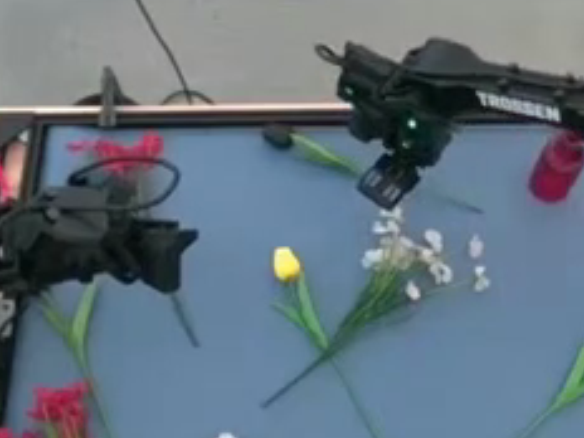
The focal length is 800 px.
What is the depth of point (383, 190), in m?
0.999
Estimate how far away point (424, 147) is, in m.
0.968
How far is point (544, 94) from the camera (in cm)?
78.4
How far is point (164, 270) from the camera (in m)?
0.814
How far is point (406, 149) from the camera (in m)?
0.991
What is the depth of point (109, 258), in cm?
84.0
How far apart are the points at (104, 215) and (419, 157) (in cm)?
39.4
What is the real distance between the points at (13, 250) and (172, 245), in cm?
15.0
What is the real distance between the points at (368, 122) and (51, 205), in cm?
42.0
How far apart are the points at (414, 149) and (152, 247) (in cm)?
35.1
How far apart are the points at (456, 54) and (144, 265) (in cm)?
39.6
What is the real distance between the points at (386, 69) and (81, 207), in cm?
37.9
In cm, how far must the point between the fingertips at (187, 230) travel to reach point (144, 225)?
4.9
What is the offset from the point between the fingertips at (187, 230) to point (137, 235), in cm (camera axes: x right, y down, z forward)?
-3.9, 0.6, -8.5
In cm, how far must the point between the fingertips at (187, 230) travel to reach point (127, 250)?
10.2
